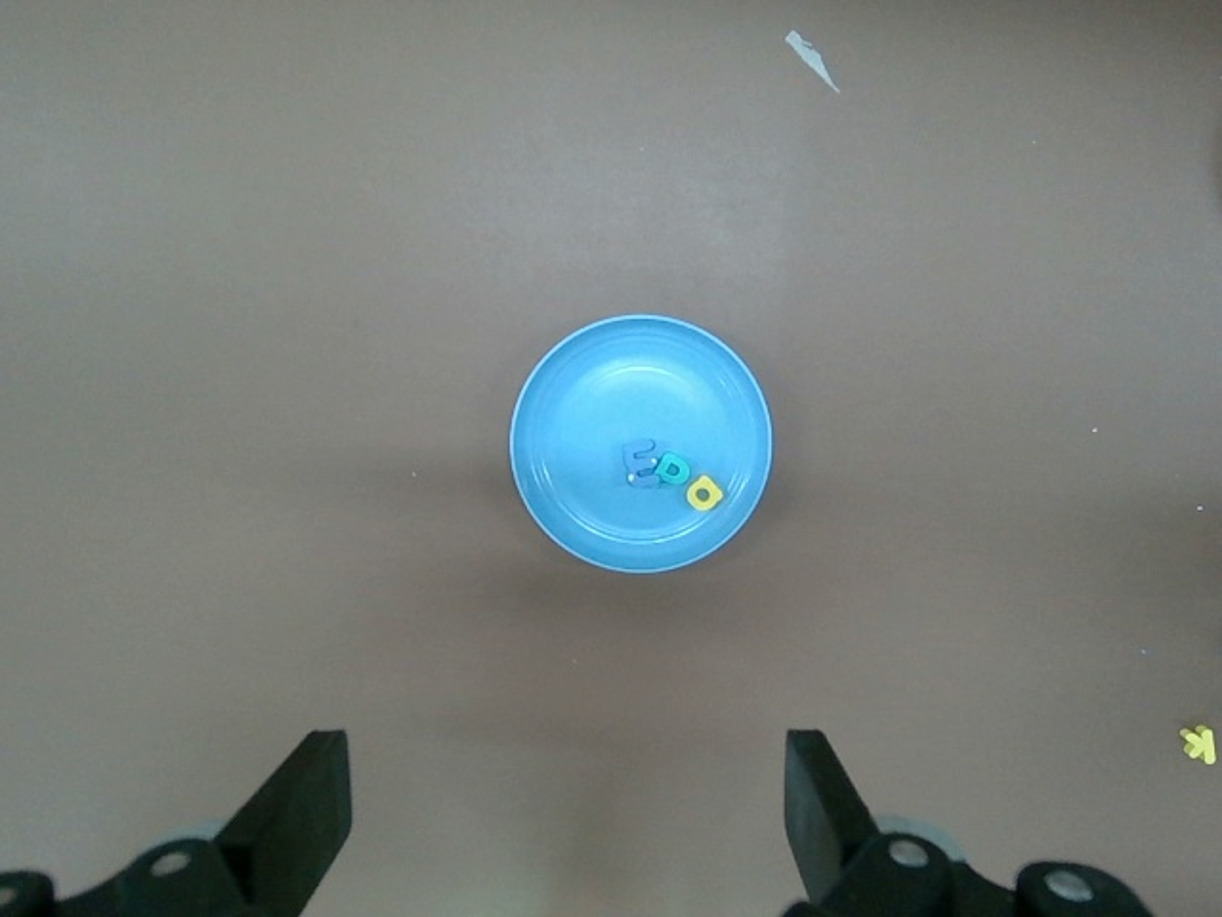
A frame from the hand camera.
Q: Could you tell me the width of the blue plate?
A: about 196mm
Q: How far does the camera sit from the blue plate?
A: about 567mm
